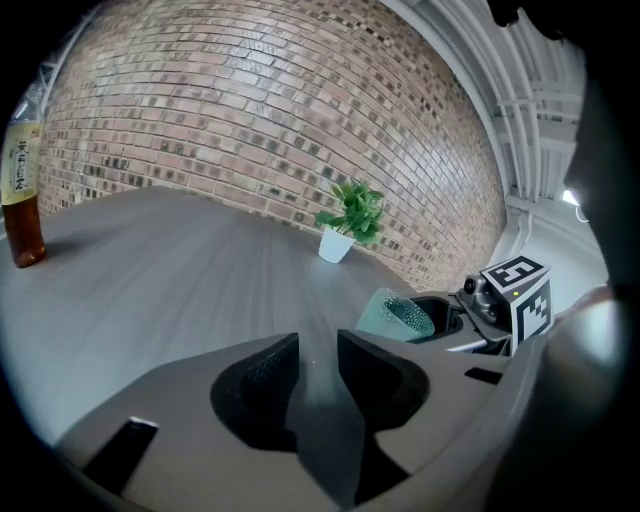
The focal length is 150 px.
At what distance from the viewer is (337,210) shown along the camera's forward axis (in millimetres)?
726

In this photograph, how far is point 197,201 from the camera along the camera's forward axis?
44.8 cm

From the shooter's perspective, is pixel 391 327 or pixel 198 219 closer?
pixel 391 327

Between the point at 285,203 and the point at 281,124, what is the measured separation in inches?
13.23

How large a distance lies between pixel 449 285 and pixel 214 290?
2308 millimetres

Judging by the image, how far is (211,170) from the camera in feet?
1.598

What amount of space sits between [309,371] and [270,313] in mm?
92

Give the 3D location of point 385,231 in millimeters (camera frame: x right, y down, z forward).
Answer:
(402, -140, 871)

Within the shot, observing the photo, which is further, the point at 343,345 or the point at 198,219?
the point at 198,219

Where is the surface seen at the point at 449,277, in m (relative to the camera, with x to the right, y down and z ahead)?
(1.546, 0.277, 1.459)

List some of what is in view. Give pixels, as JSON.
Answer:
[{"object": "cup", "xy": [397, 315]}]

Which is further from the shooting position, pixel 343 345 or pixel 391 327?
pixel 391 327

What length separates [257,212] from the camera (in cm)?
62.3

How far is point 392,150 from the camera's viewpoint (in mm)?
654

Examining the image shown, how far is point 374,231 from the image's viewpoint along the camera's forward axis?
0.459m

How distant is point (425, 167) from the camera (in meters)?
0.747

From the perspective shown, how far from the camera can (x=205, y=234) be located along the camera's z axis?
29.2cm

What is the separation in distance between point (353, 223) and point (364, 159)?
44.0 centimetres
